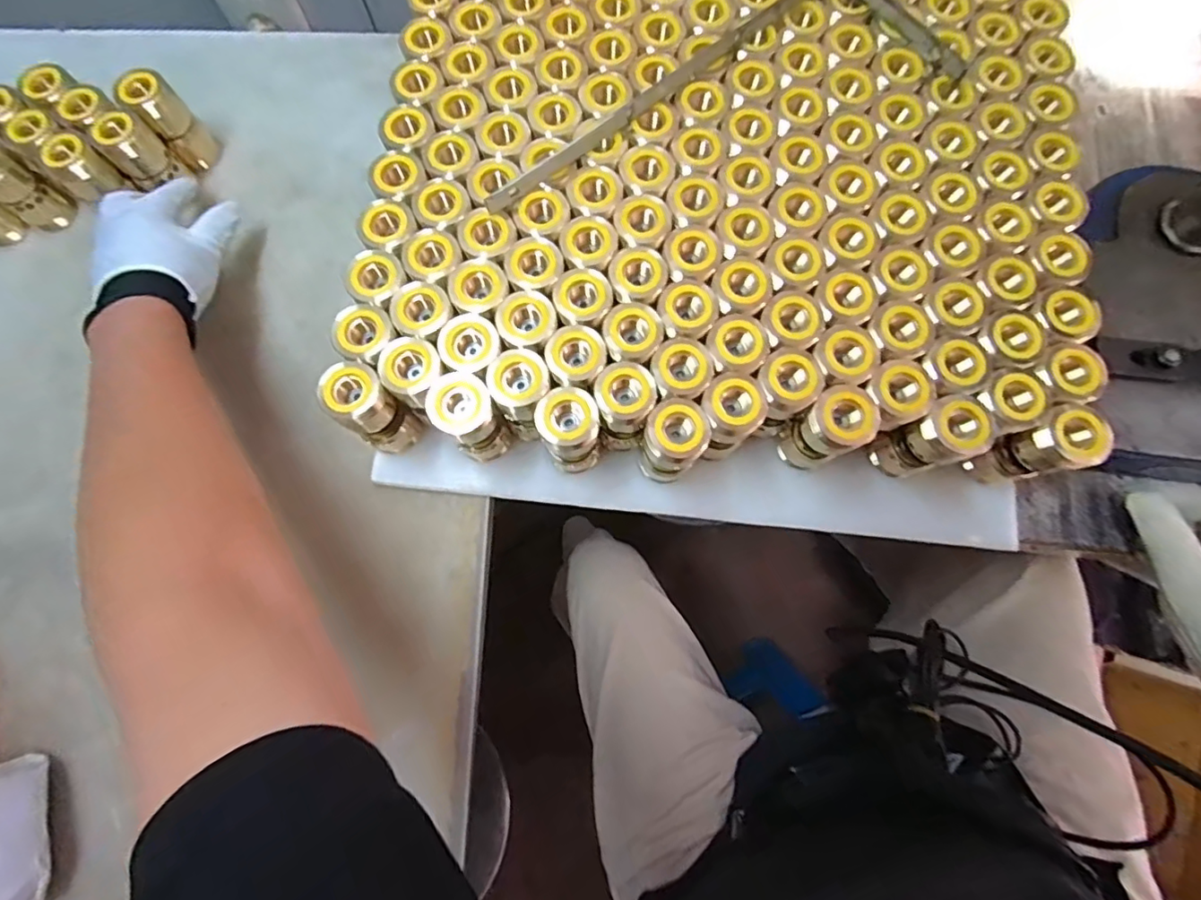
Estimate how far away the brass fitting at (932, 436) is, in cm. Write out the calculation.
Edge pixels: (877, 469), (989, 413)
Physical span ~ 9.0 cm
Span in the image = sqrt((989 - 877)**2 + (469 - 413)**2) = 125 px
Focal length ~ 550 px
Depth = focal length * physical span / span in the image = 550 * 9.0 / 125 = 39.6 cm
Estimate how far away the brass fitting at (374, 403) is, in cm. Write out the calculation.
Edge pixels: (328, 368), (405, 449)
Physical span ~ 8.1 cm
Span in the image = sqrt((405 - 328)**2 + (449 - 368)**2) = 112 px
Depth = focal length * physical span / span in the image = 550 * 8.1 / 112 = 39.8 cm
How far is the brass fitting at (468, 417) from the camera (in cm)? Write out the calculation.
Edge pixels: (442, 375), (489, 460)
Physical span ~ 7.0 cm
Span in the image = sqrt((489 - 442)**2 + (460 - 375)**2) = 97 px
Depth = focal length * physical span / span in the image = 550 * 7.0 / 97 = 39.7 cm
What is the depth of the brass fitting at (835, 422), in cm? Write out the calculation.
Edge pixels: (779, 454), (877, 405)
Physical span ~ 7.9 cm
Span in the image = sqrt((877 - 779)**2 + (454 - 405)**2) = 110 px
Depth = focal length * physical span / span in the image = 550 * 7.9 / 110 = 39.5 cm
